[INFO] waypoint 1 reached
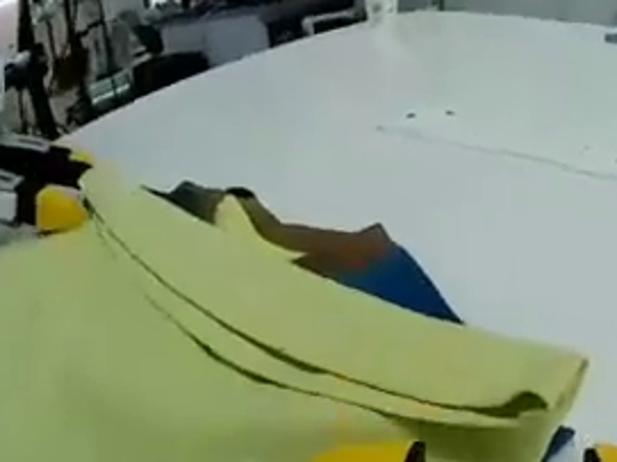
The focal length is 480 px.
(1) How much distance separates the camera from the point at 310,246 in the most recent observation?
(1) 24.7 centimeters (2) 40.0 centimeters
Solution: 1
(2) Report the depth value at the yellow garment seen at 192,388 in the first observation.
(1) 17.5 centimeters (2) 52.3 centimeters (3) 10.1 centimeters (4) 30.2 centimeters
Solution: 1
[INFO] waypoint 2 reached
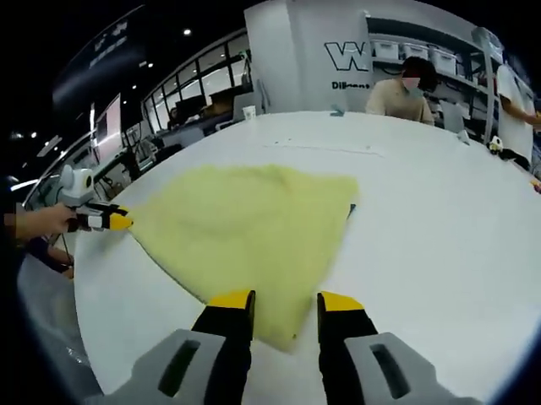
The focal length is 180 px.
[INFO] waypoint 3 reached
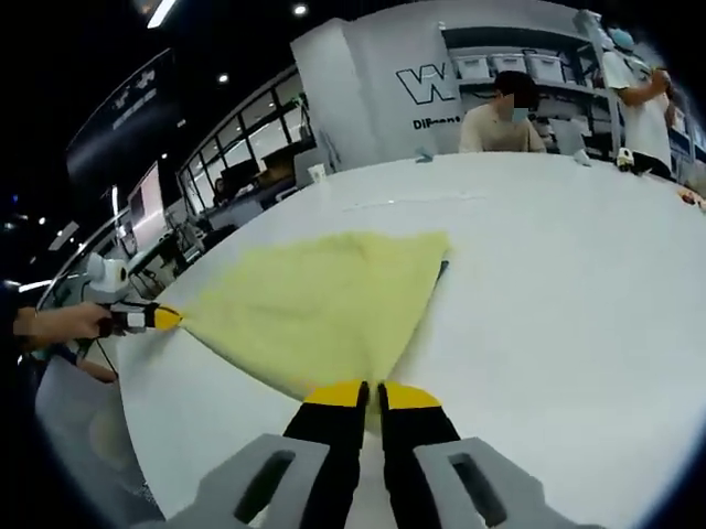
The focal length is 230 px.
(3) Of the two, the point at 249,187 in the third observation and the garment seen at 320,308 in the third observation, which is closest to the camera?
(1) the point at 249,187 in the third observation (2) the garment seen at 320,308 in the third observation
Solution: 2
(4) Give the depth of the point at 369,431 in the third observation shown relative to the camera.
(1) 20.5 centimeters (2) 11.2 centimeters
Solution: 2
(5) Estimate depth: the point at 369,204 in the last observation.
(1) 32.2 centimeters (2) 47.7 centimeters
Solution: 2
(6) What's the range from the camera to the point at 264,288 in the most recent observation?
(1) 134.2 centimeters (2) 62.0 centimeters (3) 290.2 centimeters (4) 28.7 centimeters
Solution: 4
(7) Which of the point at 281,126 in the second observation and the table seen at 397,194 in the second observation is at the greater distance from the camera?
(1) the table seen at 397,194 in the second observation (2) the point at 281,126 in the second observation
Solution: 2
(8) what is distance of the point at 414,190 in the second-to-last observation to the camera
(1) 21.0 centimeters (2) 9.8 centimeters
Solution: 1
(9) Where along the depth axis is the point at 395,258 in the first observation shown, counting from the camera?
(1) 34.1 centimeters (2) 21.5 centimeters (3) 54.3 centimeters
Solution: 2
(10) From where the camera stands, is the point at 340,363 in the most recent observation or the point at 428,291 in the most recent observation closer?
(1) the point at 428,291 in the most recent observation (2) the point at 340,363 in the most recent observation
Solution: 2
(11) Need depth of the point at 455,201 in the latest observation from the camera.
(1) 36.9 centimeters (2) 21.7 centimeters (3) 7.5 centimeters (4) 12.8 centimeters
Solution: 1
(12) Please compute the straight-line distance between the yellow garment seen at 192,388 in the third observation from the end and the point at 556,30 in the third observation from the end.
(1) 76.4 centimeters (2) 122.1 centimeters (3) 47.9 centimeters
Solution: 1
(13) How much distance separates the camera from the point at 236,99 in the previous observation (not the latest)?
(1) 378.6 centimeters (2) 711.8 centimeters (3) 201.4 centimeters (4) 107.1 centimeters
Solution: 3
